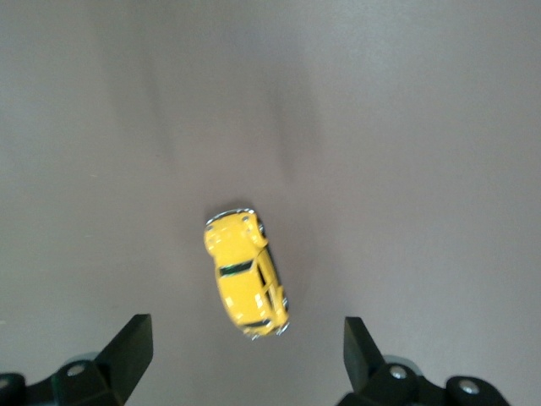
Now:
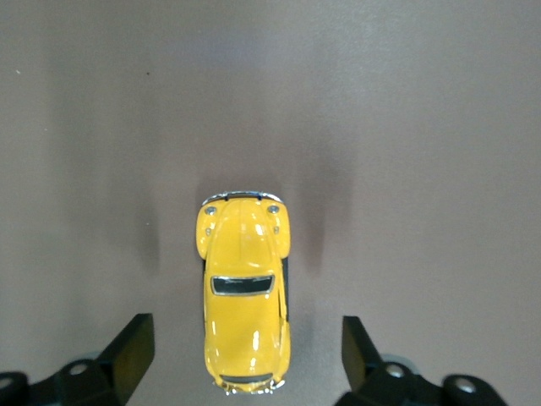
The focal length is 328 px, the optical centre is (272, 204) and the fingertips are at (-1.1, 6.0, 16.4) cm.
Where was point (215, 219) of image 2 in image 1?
[213, 232]
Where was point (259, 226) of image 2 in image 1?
[238, 231]
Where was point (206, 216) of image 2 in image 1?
[209, 231]
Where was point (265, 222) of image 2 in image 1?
[241, 228]
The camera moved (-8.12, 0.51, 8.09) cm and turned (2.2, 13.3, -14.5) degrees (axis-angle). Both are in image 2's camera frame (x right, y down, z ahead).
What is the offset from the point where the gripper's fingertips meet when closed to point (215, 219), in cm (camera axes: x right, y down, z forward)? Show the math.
In image 1: (213, 232)
Lens distortion: small
Corrected for the turn = (213, 232) rotated by (-2.2, -13.3, 14.5) degrees = (122, 220)
Shift in x = 122 - 215 = -93 px
Pixels from centre = 122 - 272 = -150 px
Depth = (focal length * move right - pixels from centre * move ahead) / shift = (328 * (-8.12) - (-150) * 8.09) / (-93) = (-2663.36 - (-1213.5)) / (-93) = -1449.86 / (-93) = 15.6 cm
Right of the camera = (x - centre x) * depth / focal length = (215 - 272) * 15.6 / 328 = -2.7 cm
Down from the camera = (y - centre y) * depth / focal length = (219 - 204) * 15.6 / 328 = 0.7 cm
From the fingertips = (right, down, depth) - fingertips = (-2.7, 0.7, 15.6) - (-1.1, 6.0, 16.4) = (-1.6, -5.3, -0.8) cm
Would the fingertips close on that exact spot? no
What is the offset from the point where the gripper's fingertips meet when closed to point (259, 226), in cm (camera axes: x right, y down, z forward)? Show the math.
In image 1: (238, 231)
Lens distortion: small
Corrected for the turn = (238, 231) rotated by (-2.2, -13.3, 14.5) degrees = (150, 226)
Shift in x = 150 - 259 = -109 px
Pixels from centre = 150 - 272 = -122 px
Depth = (focal length * move right - pixels from centre * move ahead) / shift = (328 * (-8.12) - (-122) * 8.09) / (-109) = (-2663.36 - (-986.98)) / (-109) = -1676.38 / (-109) = 15.4 cm
Right of the camera = (x - centre x) * depth / focal length = (259 - 272) * 15.4 / 328 = -0.6 cm
Down from the camera = (y - centre y) * depth / focal length = (226 - 204) * 15.4 / 328 = 1.0 cm
From the fingertips = (right, down, depth) - fingertips = (-0.6, 1.0, 15.4) - (-1.1, 6.0, 16.4) = (0.5, -5.0, -1.0) cm
Would the fingertips close on that exact spot? no
